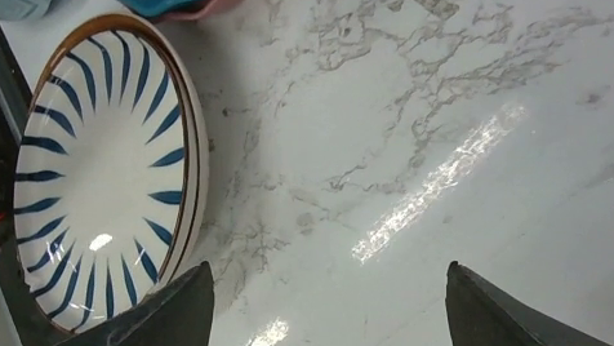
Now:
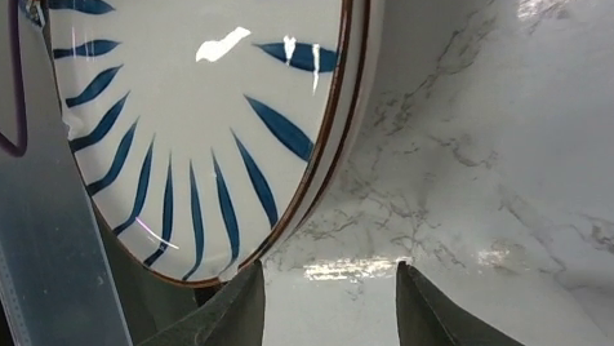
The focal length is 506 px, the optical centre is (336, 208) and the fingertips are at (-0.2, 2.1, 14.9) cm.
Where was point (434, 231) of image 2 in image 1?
[270, 234]
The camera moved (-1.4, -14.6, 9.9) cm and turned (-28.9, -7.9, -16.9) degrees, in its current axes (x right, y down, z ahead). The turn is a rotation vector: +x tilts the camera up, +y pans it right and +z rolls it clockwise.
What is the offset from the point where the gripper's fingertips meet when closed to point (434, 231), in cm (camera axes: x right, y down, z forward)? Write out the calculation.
Match in image 1: (270, 234)
Lens distortion: small
Corrected for the turn = (270, 234) rotated by (28.9, 7.9, 16.9) degrees = (373, -46)
Shift in y = -46 - 231 = -277 px
Pixels from centre = -46 - 208 = -254 px
Depth = (focal length · move down - pixels from centre · move ahead) / shift = (506 · (-14.6) - (-254) · 9.9) / (-277) = (-7387.6 - (-2514.6)) / (-277) = -4873 / (-277) = 17.6 cm
Right of the camera = (x - centre x) · depth / focal length = (434 - 336) · 17.6 / 506 = 3.4 cm
Down from the camera = (y - centre y) · depth / focal length = (231 - 208) · 17.6 / 506 = 0.8 cm
Offset = (right, down, depth) - fingertips = (3.4, 0.8, 17.6) - (-0.2, 2.1, 14.9) = (3.6, -1.3, 2.7) cm
Is that point where the fingertips would close? no
